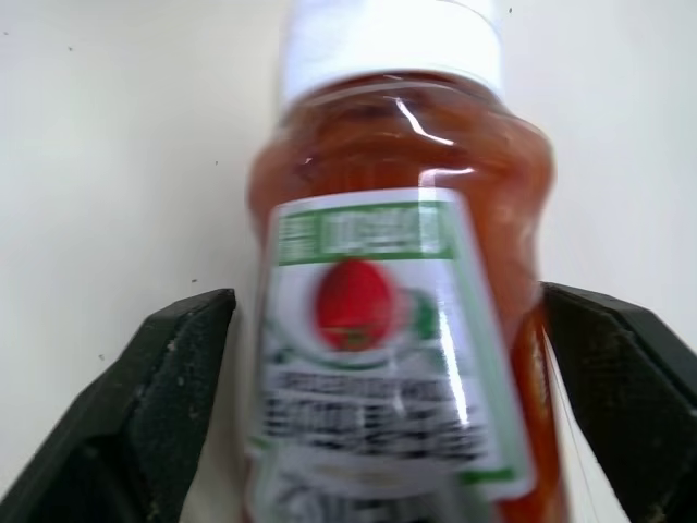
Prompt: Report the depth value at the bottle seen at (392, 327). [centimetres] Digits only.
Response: 7.0

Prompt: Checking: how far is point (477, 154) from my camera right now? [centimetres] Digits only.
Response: 7.1

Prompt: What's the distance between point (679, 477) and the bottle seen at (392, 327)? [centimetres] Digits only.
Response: 4.5

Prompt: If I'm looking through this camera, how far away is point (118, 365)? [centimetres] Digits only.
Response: 6.5

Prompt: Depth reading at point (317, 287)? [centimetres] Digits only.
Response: 7.4

